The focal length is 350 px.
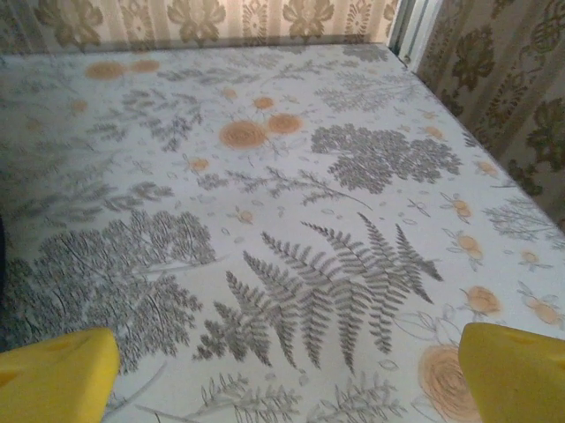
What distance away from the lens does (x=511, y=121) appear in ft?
1.161

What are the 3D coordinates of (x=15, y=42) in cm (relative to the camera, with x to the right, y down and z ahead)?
(-31.1, -19.4, 39.3)

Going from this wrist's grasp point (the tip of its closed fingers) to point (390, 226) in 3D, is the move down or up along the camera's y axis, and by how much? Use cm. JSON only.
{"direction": "up", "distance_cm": 2.5}

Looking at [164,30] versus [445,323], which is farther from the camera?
[164,30]

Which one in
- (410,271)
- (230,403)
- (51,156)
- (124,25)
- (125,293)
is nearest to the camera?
(230,403)

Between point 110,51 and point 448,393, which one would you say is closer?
point 448,393

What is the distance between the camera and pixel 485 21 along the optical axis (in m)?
0.370

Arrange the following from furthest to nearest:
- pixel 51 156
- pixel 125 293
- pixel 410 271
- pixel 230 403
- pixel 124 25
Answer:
pixel 124 25
pixel 51 156
pixel 410 271
pixel 125 293
pixel 230 403

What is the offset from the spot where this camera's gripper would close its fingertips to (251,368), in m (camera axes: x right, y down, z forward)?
(-0.019, 0.046, 0.084)

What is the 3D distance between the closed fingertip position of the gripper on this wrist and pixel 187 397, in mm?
103

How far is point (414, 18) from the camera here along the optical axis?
452 millimetres

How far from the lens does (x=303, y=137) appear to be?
30.8 cm

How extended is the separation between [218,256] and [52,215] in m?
0.119

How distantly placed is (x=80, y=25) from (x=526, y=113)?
49.3 centimetres

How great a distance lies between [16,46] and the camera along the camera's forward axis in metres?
0.396

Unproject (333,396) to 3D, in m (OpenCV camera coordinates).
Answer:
(0.024, 0.092, 0.171)

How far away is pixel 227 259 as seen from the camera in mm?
219

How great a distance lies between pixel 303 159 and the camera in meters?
0.288

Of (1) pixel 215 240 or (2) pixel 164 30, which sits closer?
(1) pixel 215 240

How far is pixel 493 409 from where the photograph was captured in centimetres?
8.1

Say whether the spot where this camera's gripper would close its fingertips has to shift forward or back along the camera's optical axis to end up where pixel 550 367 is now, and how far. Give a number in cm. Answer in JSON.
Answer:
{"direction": "back", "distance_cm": 2.8}

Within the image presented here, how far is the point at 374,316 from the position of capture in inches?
7.89

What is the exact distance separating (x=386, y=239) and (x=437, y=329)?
0.066 m

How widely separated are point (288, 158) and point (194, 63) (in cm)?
18.5

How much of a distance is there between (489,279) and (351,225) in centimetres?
9.5

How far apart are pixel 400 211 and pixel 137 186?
0.197 metres

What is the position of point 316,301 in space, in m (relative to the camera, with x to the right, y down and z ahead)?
(0.019, 0.054, 0.204)
